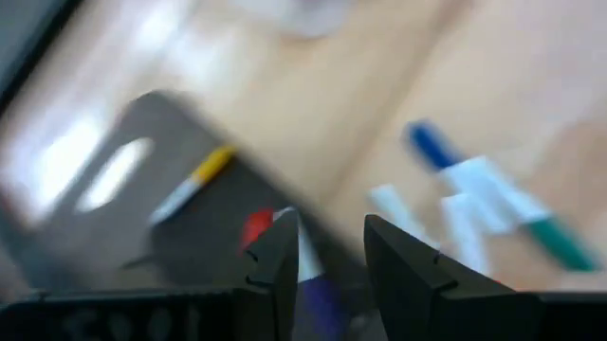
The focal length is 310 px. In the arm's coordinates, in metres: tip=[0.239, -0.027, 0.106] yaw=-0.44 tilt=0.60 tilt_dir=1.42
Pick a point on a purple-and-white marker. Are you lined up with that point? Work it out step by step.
Purple-and-white marker: at (313, 283)
Where the gripper would land if lowered vertically: (352, 234)
Gap right in the image ≈ -0.029 m
Gap up in the image ≈ -0.033 m
Image right, in the arm's axes = (cos(yaw), sin(yaw)) = (cos(-0.44), sin(-0.44)) = (0.905, -0.426)
Image up, in the arm's axes = (-sin(yaw), cos(yaw)) = (0.426, 0.905)
Move = gap right * image right + gap up * image up = -0.029 * (0.905, -0.426) + (-0.033) * (0.426, 0.905) = (-0.040, -0.018) m
New position = tip + move = (0.239, -0.027) + (-0.040, -0.018) = (0.199, -0.045) m
Distance to move = sqrt((-0.040)^2 + (-0.018)^2) = 0.044 m
Lined up (within 0.02 m)? 0.044 >= 0.02, so no
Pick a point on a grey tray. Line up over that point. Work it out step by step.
Grey tray: at (204, 242)
Where the gripper would land if lowered vertically: (352, 234)
Gap right in the image ≈ -0.119 m
Gap up in the image ≈ -0.004 m
Image right, in the arm's axes = (cos(yaw), sin(yaw)) = (cos(-0.44), sin(-0.44)) = (0.905, -0.426)
Image up, in the arm's axes = (-sin(yaw), cos(yaw)) = (0.426, 0.905)
Move = gap right * image right + gap up * image up = -0.119 * (0.905, -0.426) + (-0.004) * (0.426, 0.905) = (-0.109, 0.047) m
New position = tip + move = (0.239, -0.027) + (-0.109, 0.047) = (0.130, 0.020) m
Distance to move = sqrt((-0.109)^2 + 0.047^2) = 0.119 m
Already lined up (within 0.02 m)? 0.119 >= 0.02, so no
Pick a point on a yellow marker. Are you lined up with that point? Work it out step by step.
Yellow marker: at (194, 180)
Where the gripper would land if lowered vertically: (352, 234)
Gap right in the image ≈ -0.127 m
Gap up in the image ≈ 0.045 m
Image right, in the arm's axes = (cos(yaw), sin(yaw)) = (cos(-0.44), sin(-0.44)) = (0.905, -0.426)
Image up, in the arm's axes = (-sin(yaw), cos(yaw)) = (0.426, 0.905)
Move = gap right * image right + gap up * image up = -0.127 * (0.905, -0.426) + 0.045 * (0.426, 0.905) = (-0.096, 0.095) m
New position = tip + move = (0.239, -0.027) + (-0.096, 0.095) = (0.143, 0.068) m
Distance to move = sqrt((-0.096)^2 + 0.095^2) = 0.135 m
Lined up (within 0.02 m)? 0.135 >= 0.02, so no
